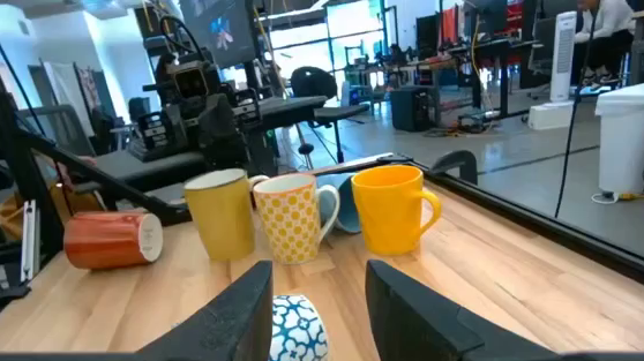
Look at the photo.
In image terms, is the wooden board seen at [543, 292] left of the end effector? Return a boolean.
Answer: False
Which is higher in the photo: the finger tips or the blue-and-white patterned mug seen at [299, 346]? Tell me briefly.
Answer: In the photo, the finger tips appear higher than the blue-and-white patterned mug seen at [299, 346].
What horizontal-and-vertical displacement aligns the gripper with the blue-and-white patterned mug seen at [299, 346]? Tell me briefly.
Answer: Slide 0.003 m to the left and 0.135 m down.
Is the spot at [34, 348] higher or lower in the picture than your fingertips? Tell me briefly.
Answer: The spot at [34, 348] is lower in the picture.
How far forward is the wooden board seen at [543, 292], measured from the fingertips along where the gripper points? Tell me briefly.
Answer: 0.217 m ahead.
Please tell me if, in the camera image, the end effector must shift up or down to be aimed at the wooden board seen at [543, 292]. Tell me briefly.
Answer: In the picture, down.
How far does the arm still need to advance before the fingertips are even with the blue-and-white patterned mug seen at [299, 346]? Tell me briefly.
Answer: Approx. 0.127 m.
